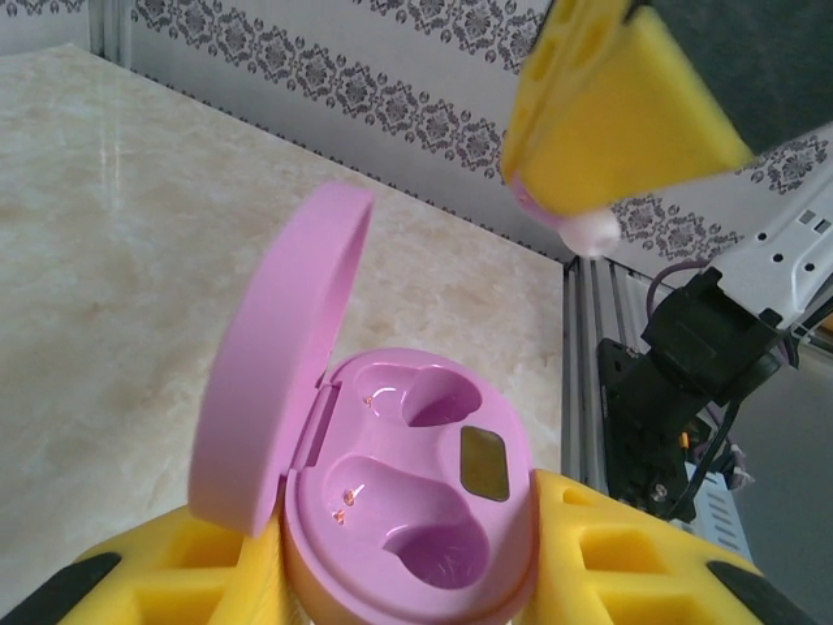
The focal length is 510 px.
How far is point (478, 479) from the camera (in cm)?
8.2
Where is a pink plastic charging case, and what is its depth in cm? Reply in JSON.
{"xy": [400, 455], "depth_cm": 8.3}
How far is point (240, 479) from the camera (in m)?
0.062
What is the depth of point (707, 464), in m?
0.403
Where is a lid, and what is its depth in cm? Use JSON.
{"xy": [270, 363], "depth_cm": 5.9}
